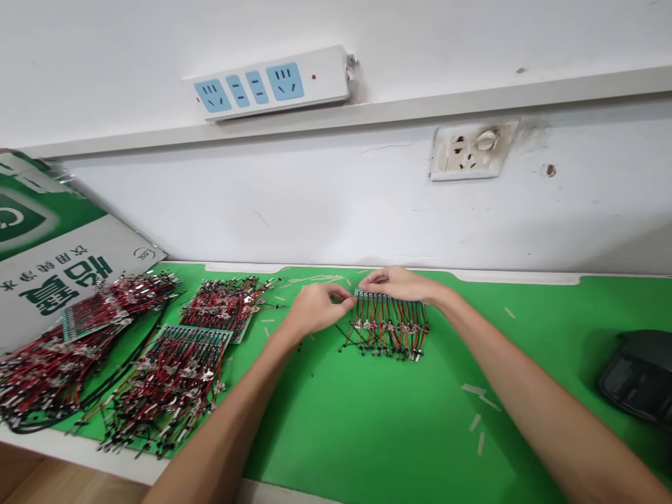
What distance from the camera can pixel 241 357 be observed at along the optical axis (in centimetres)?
34.0

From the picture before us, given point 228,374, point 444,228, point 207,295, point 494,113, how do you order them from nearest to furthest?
point 494,113 < point 228,374 < point 444,228 < point 207,295

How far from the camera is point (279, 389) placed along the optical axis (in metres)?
0.30

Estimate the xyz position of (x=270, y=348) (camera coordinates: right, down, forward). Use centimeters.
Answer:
(-7.9, 15.4, 27.2)

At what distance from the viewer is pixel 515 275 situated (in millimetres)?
396

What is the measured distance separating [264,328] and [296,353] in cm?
8.1

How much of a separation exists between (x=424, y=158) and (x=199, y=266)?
561 mm

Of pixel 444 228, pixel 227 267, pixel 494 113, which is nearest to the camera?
pixel 494 113

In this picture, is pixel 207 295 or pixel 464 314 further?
pixel 207 295

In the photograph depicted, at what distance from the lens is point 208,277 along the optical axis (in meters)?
0.50

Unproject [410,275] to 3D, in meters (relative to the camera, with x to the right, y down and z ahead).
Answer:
(0.108, 0.045, 0.318)

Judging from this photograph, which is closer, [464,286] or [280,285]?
[464,286]

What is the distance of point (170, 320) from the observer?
40.7 cm

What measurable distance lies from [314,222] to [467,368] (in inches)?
14.54

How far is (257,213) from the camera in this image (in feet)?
1.41

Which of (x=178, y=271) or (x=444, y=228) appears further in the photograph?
(x=178, y=271)

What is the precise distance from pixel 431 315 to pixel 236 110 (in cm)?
44.9

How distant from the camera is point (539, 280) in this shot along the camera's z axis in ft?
1.24

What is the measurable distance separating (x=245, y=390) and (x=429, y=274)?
0.36 m

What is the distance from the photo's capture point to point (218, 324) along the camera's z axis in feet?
1.25

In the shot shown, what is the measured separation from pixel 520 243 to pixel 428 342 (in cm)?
27.8

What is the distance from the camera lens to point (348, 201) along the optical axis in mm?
372

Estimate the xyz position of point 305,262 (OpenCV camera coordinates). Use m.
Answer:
(-0.070, 0.030, 0.506)
